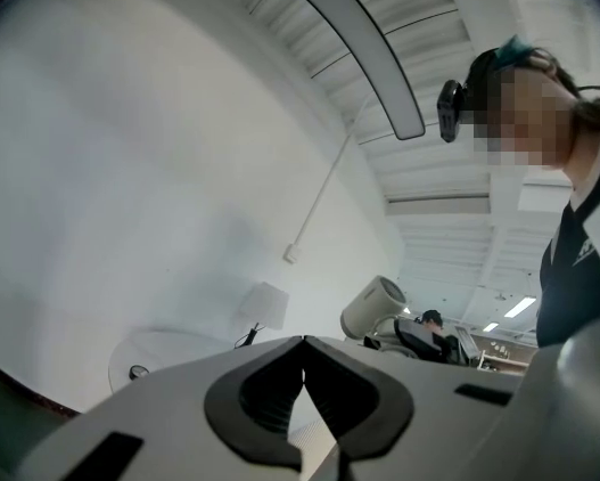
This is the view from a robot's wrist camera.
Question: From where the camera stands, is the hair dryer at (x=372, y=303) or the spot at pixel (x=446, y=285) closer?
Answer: hair dryer at (x=372, y=303)

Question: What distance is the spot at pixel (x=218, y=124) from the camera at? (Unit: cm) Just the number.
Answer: 73.4

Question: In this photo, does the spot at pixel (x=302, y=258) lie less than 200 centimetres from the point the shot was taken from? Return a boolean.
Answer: true

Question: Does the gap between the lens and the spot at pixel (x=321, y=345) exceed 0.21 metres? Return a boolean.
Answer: false

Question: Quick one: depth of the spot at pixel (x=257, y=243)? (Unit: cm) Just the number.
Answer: 89.2

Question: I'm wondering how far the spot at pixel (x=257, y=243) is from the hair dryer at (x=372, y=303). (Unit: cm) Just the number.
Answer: 72.8

